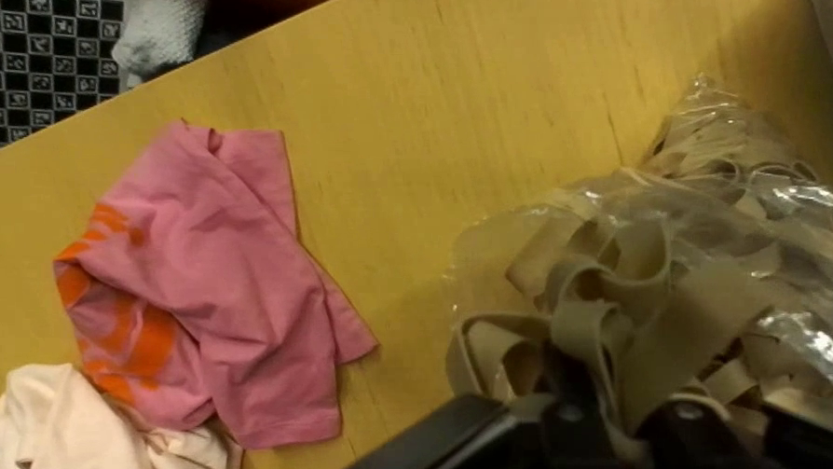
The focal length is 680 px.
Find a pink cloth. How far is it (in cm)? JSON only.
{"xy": [218, 323], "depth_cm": 41.7}
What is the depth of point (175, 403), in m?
0.454
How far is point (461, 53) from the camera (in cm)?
39.1
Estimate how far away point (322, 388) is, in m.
0.467
